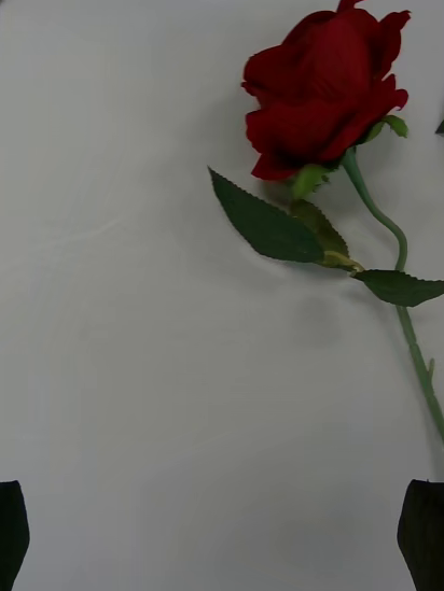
### In this picture, how far from the camera is the spot at x=435, y=118 in metres?
0.254 metres.

### Estimate how far the spot at x=435, y=118 lies from the spot at x=191, y=547 in the physical scene. Report lengths in metres.
0.293 metres.

### Roughly how far is the spot at x=418, y=25 from the spot at x=257, y=572 in the actual scene in metres?
0.341 metres.

### Order the spot at x=364, y=92 and the spot at x=191, y=547 by distance to the camera: which is closest?
The spot at x=364, y=92.

### Checking: how far is the spot at x=128, y=9 from my camera right now in metres?
0.235 metres.

